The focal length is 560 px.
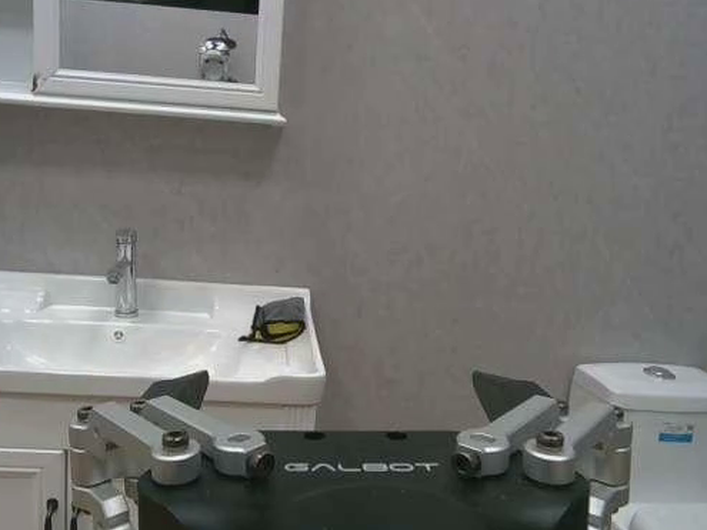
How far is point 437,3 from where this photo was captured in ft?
3.957

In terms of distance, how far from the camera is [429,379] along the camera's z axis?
1383 mm

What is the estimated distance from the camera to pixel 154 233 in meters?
1.219

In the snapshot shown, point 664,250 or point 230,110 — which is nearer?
point 230,110

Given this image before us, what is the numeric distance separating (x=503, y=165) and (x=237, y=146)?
0.608 m

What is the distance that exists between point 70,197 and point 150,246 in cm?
20.2

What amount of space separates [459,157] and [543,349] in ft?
1.710

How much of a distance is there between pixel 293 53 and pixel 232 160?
268 mm

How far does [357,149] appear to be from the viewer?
1247mm

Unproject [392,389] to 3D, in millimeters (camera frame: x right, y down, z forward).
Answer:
(91, 304, 1375)

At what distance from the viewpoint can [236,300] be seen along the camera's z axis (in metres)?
1.245

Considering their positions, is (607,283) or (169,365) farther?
(607,283)

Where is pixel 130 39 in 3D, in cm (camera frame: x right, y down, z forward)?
(-44.7, -45.3, 106.7)

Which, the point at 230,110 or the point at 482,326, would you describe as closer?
the point at 230,110

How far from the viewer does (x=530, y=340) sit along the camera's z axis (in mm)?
1396

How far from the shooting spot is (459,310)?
135.7cm

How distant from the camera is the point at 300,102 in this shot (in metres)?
1.208

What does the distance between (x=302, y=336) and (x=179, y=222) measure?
1.313 ft

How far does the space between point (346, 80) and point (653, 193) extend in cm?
78.0

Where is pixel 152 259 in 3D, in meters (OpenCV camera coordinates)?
(-0.459, -0.013, 1.230)

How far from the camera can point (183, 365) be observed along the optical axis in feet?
3.686
